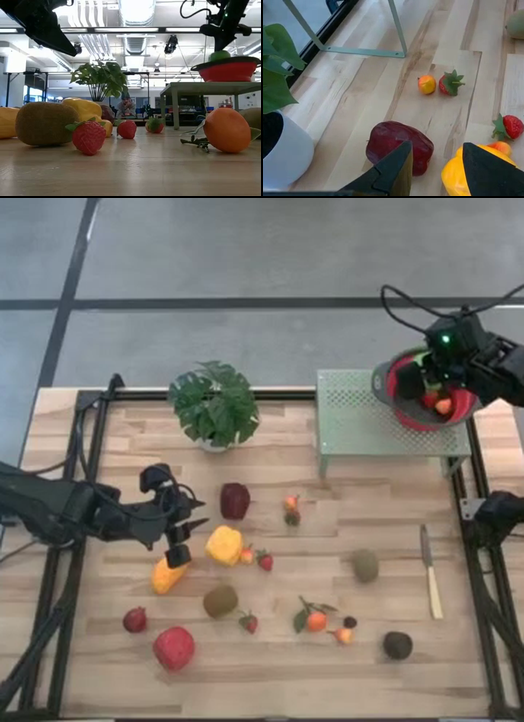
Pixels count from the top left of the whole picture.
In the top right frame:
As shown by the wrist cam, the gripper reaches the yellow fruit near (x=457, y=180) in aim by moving down.
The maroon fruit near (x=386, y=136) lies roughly six inches from the fingertips.
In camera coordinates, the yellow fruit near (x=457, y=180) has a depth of eight inches.
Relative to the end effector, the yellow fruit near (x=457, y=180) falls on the right.
